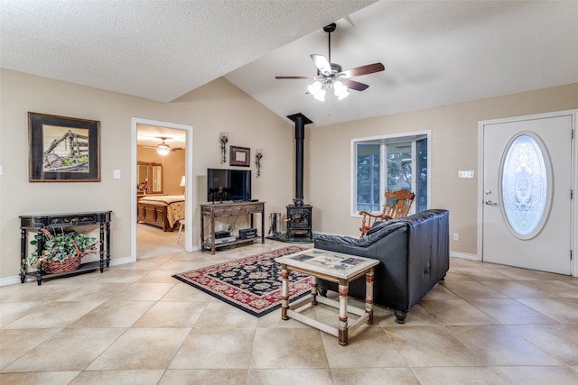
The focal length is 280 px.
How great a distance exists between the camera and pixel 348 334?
1.97 m

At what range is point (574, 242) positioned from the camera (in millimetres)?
3416

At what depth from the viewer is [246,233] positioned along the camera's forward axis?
4898 mm

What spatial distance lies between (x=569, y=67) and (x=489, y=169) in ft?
4.67

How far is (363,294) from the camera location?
2.44 m

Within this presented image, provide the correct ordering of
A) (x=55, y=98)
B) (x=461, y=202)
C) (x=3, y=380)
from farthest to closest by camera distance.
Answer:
(x=461, y=202) → (x=55, y=98) → (x=3, y=380)

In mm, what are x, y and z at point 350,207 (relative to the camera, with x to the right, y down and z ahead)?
(1234, 306, 5527)

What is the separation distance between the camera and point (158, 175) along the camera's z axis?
31.1 feet

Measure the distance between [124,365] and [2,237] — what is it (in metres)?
2.57

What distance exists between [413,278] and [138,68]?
11.3ft

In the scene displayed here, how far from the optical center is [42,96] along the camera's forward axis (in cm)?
322

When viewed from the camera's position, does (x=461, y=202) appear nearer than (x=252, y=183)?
Yes

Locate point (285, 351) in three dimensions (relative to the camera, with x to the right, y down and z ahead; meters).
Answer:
(-0.02, 1.06, 1.85)

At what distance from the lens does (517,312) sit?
94.7 inches

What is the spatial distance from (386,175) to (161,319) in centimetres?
463

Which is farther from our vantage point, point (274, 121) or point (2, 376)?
point (274, 121)

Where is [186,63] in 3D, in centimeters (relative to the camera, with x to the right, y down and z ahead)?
(-109, -137, 294)

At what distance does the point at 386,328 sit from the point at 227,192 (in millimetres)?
3290

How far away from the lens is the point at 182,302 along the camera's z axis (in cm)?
260

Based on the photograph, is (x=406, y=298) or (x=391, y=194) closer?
(x=406, y=298)

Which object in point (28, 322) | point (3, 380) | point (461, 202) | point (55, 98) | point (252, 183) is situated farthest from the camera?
point (252, 183)

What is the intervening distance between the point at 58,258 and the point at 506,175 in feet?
18.9

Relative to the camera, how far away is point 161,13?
2111 mm
